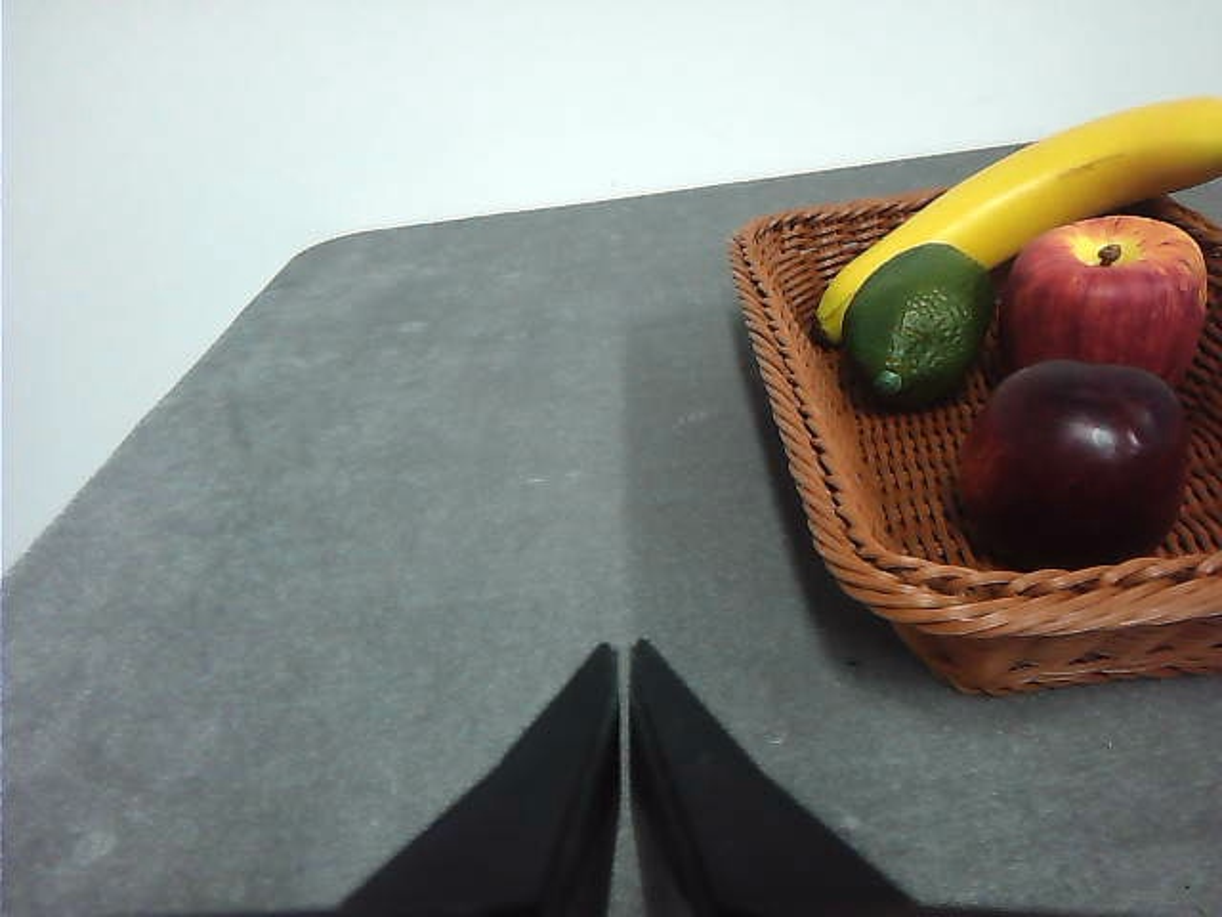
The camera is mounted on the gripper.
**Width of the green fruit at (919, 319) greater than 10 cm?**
no

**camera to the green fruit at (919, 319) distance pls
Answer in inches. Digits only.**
13.2

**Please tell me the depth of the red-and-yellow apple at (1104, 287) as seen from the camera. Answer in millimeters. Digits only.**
301

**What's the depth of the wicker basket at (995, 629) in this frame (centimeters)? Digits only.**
20.3

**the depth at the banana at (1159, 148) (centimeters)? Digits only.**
35.6

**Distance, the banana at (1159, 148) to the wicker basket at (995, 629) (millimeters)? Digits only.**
263

